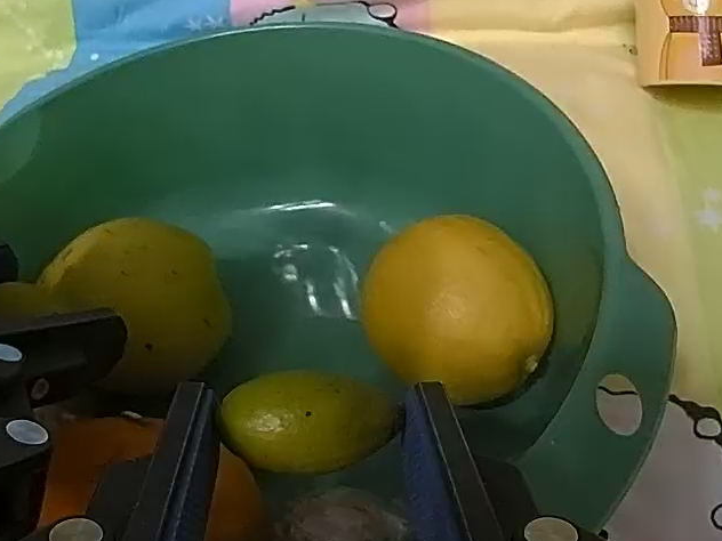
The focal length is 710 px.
A hand sweeping in sideways from the right side of the frame would come level with which one first, the yellow-green fruit at pixel (291,418) or the lemon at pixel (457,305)?
=> the lemon
Of the yellow-green fruit at pixel (291,418) and the lemon, how many sit further right in the photo than the lemon: one or none?
=> none
Imagine walking toward the camera from a point far beyond both objects along its line of sight. Which would you reach second, the lemon or the yellow-green fruit at pixel (291,418)?
=> the yellow-green fruit
If two balls were rolled at equal speed straight from the camera, one to the lemon and one to the yellow-green fruit at pixel (291,418), which object would be hit first, the yellow-green fruit at pixel (291,418) or the lemon?
=> the yellow-green fruit
